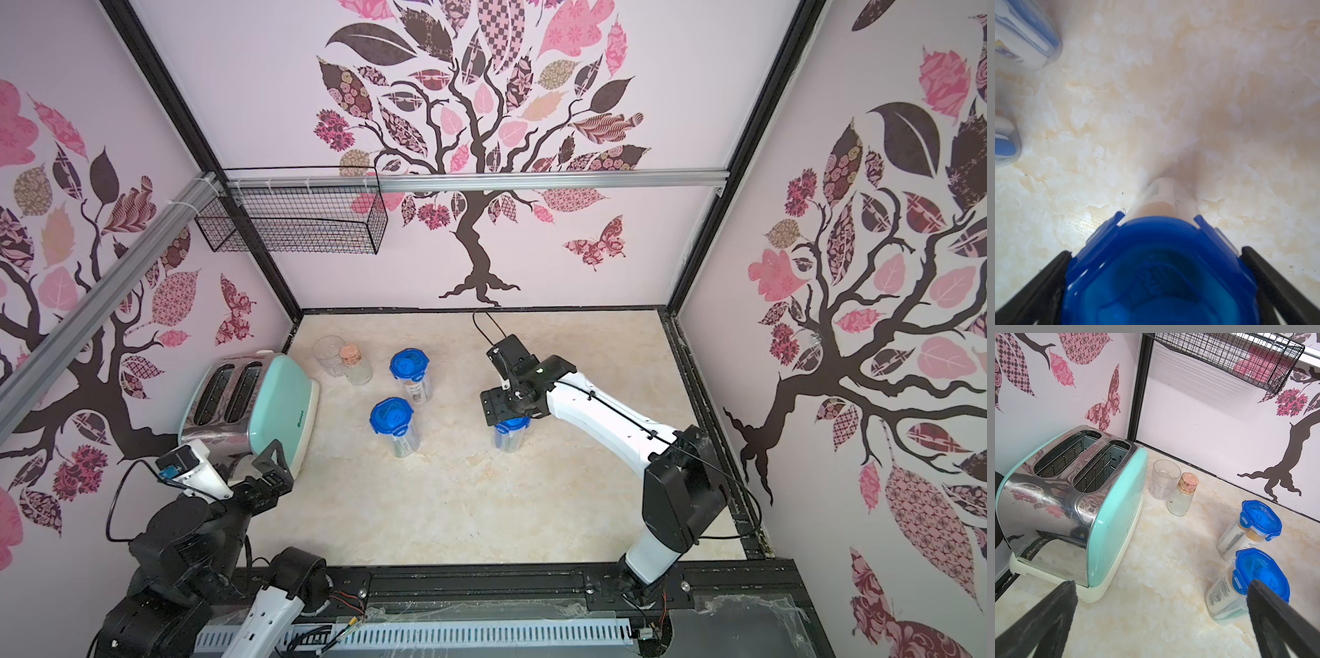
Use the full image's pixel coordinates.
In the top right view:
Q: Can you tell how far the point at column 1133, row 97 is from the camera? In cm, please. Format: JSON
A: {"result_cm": 23.7}
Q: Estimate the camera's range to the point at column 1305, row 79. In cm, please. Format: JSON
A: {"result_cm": 21.6}
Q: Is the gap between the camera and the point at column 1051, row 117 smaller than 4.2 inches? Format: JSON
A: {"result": false}
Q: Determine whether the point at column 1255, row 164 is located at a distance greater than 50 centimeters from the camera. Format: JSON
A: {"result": false}
